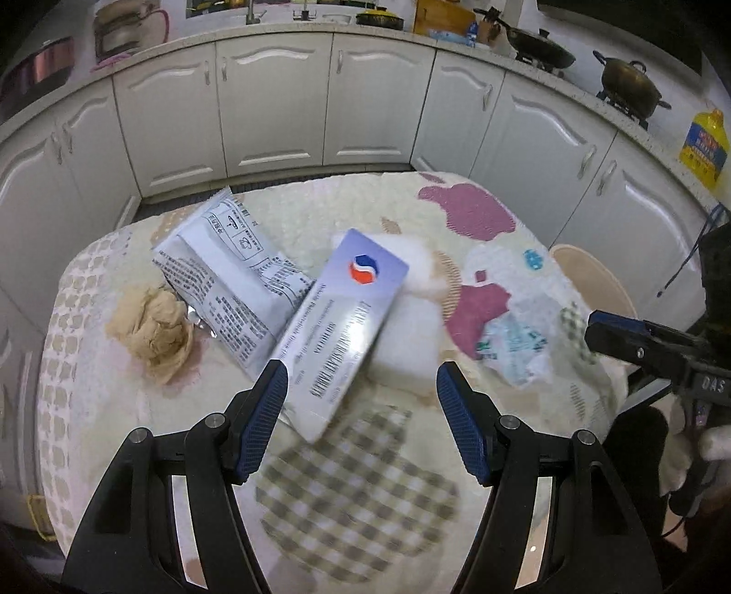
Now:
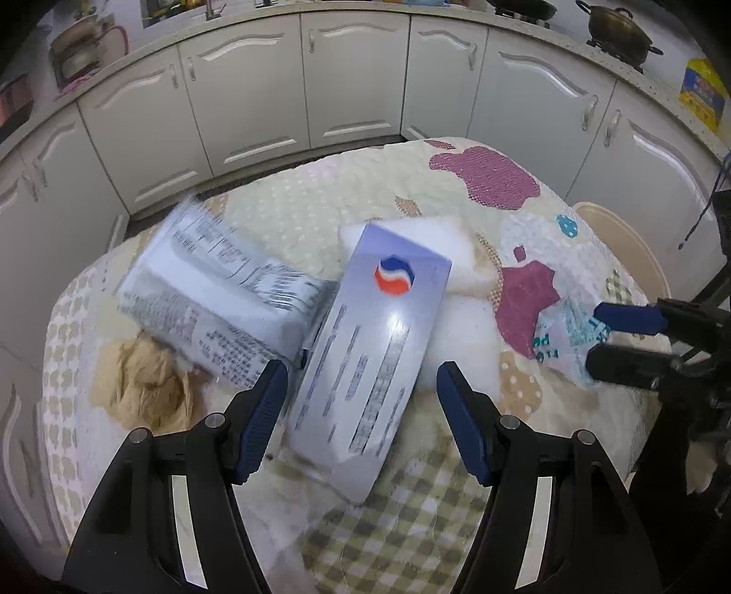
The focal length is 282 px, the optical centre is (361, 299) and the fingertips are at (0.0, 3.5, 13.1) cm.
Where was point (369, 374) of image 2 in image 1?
[333, 336]
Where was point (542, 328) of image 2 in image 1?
[486, 335]
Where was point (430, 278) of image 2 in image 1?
[390, 276]
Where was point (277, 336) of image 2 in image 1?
[266, 312]
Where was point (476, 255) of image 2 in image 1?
[435, 268]
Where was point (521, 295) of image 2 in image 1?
[475, 308]
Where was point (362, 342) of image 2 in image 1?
[331, 312]
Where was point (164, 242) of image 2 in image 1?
[200, 221]
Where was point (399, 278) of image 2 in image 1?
[367, 271]
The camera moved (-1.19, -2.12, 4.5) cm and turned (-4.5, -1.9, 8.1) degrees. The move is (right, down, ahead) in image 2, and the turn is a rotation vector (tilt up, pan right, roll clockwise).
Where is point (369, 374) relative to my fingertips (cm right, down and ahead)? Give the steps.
Match in image 1: (333, 336)
Lens distortion: small
Without the rotation = (333, 336) rotated by (4.5, 1.9, -8.1) degrees = (346, 317)
Disparity in y = 317 - 374 = -57 px
Pixels from centre = 317 - 299 = 18 px
Depth = (focal length * move down - pixels from centre * move ahead) / disparity = (282 * (-2.12) - 18 * 4.5) / (-57) = (-597.84 - 81) / (-57) = -678.84 / (-57) = 11.9 cm
Right of the camera = (x - centre x) * depth / focal length = (369 - 361) * 11.9 / 282 = 0.3 cm
Down from the camera = (y - centre y) * depth / focal length = (374 - 299) * 11.9 / 282 = 3.2 cm
From the fingertips = (right, down, depth) - fingertips = (0.3, 3.2, 11.9) - (0.0, 3.5, 13.1) = (0.3, -0.3, -1.2) cm
Would closing now pinch that exact spot? yes
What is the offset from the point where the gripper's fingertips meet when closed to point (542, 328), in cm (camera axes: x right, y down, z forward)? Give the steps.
Match in image 1: (486, 335)
Lens distortion: too large to triangulate
Depth ≈ 15.5 cm
Right of the camera ≈ 11.7 cm
Down from the camera ≈ 1.9 cm
From the fingertips = (right, down, depth) - fingertips = (11.7, 1.9, 15.5) - (0.0, 3.5, 13.1) = (11.7, -1.6, 2.4) cm
Would closing now pinch that exact spot? no
